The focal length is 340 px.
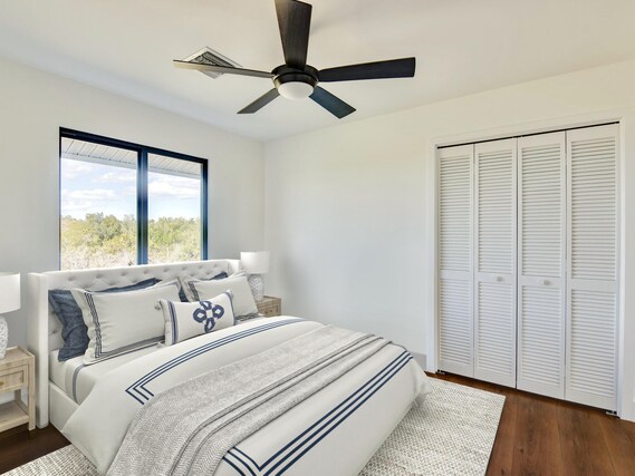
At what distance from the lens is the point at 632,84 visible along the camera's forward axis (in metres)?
2.57

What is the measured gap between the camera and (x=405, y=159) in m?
3.54

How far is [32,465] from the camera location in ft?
6.32

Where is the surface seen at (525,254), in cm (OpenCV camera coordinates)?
(178, 14, 301)

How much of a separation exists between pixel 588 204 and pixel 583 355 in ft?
3.91

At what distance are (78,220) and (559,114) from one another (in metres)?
4.06

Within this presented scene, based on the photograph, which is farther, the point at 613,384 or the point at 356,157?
the point at 356,157

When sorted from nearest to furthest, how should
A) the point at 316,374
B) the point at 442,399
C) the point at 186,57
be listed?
the point at 316,374 → the point at 186,57 → the point at 442,399

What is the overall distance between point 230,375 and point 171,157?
2.59m

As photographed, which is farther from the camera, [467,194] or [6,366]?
[467,194]

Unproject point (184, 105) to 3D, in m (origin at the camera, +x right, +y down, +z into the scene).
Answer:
(-1.30, -1.30, 3.29)

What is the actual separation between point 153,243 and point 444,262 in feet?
9.53

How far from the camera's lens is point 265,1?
184 cm

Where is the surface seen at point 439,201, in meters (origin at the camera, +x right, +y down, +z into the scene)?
(1.19, -0.36, 3.40)

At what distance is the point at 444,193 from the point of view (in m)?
3.39

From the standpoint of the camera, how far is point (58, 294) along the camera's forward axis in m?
2.39

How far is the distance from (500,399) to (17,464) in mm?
3377

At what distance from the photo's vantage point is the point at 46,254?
2.61 m

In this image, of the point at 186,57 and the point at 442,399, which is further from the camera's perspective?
the point at 442,399

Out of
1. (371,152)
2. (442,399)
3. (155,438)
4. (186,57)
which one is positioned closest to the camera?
(155,438)

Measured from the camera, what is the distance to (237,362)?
2.02 meters

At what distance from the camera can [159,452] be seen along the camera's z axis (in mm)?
1422

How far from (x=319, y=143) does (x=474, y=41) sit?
6.93ft
